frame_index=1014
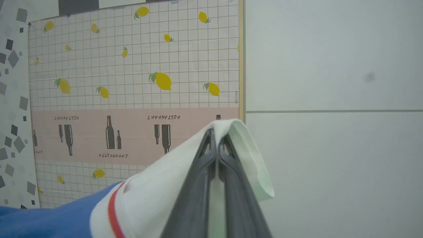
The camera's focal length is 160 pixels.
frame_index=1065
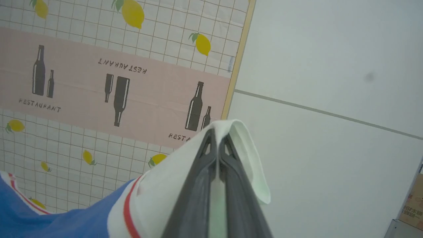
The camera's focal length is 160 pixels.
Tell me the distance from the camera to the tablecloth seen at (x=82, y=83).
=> 57.4cm.
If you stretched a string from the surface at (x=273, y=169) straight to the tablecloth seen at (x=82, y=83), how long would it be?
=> Looks like 90.8cm.
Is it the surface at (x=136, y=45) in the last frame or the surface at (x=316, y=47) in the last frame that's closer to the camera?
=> The surface at (x=136, y=45) in the last frame sits closer.
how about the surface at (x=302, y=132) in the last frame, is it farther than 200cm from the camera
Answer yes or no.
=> No
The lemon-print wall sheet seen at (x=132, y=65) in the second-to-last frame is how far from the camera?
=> The lemon-print wall sheet seen at (x=132, y=65) in the second-to-last frame sits about 82.9cm away.
